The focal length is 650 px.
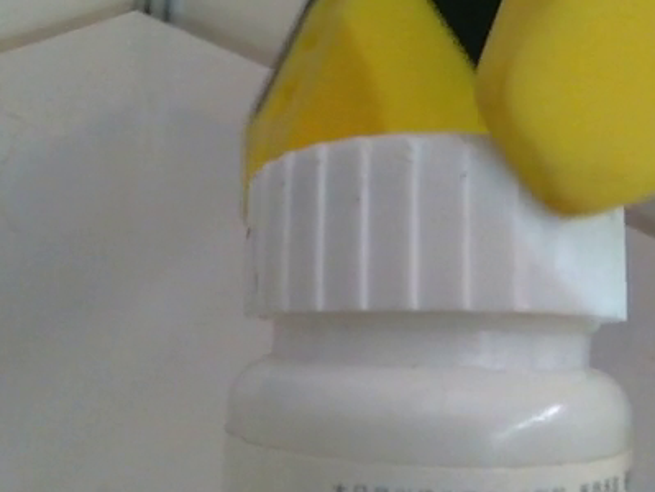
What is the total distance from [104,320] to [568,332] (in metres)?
0.36

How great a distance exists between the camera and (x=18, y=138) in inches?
19.75

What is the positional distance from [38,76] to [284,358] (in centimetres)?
58.6

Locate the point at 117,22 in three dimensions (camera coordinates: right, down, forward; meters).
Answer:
(-0.208, -0.224, 0.692)

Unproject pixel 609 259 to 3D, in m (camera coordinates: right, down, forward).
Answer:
(0.027, 0.001, 0.058)

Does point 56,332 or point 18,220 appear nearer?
point 56,332

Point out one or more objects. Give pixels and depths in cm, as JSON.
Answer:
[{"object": "white plastic bottle", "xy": [425, 476], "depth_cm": 5.0}, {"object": "ribbed white screw cap", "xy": [425, 230], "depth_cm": 5.3}]

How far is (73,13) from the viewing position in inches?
26.71

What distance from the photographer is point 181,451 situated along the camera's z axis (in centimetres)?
32.3

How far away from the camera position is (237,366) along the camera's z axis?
37.2 cm

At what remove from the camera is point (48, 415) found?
32.7 centimetres

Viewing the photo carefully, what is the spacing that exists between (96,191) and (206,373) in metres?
0.18

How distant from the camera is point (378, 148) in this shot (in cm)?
5.5

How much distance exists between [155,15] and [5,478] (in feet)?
1.91

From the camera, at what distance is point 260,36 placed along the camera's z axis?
2.425 feet

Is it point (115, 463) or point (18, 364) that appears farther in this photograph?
point (18, 364)

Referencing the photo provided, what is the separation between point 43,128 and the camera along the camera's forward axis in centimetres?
52.0

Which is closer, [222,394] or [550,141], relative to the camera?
[550,141]
